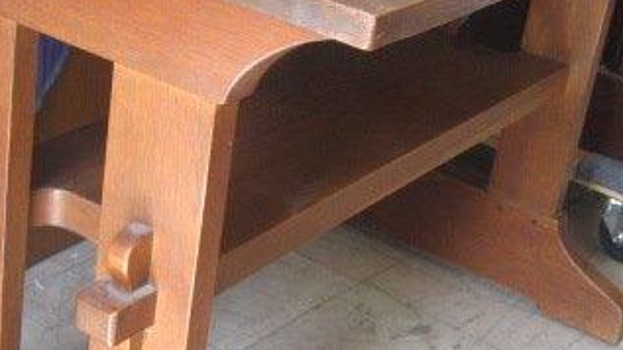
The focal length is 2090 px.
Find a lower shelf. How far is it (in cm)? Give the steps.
Pixel: (325, 138)
Edges: (34, 221), (561, 67)
Span in pixels = sqrt((561 - 34)^2 + (221 - 67)^2) = 549 px
Real span ≈ 66.7 cm
Depth = focal length * real span / span in pixels = 2090 * 66.7 / 549 = 253.9 cm
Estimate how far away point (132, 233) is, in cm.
214.0
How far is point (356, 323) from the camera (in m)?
2.954
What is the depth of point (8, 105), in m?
2.206
